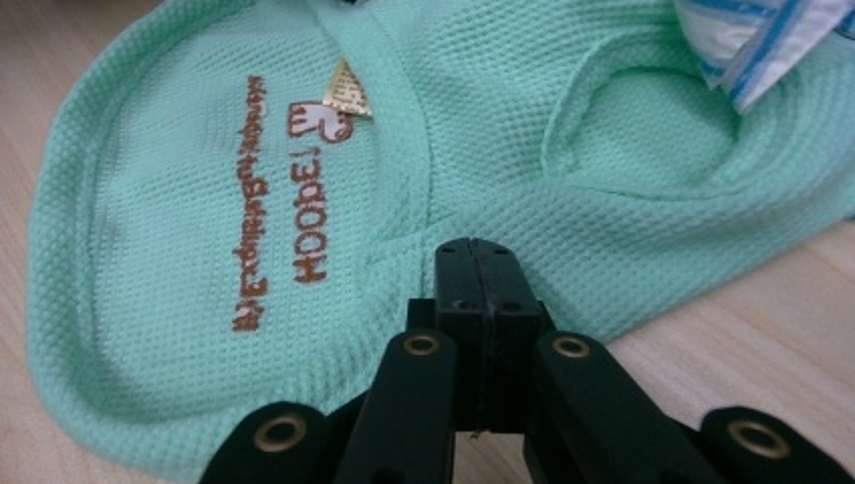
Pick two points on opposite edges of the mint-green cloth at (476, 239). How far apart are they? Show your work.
Physical size ≈ 19.7 cm
Edge pixels: (31, 239), (803, 239)
Size in pixels = 803 - 31 = 772 px
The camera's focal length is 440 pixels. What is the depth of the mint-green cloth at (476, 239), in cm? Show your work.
Depth = focal length · physical size / size in pixels = 440 · 19.7 / 772 = 11.2 cm
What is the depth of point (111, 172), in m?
0.145
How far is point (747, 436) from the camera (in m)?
0.054
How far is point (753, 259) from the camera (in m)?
0.093
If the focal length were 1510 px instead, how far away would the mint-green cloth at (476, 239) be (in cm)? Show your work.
Depth = focal length · physical size / size in pixels = 1510 · 19.7 / 772 = 38.5 cm
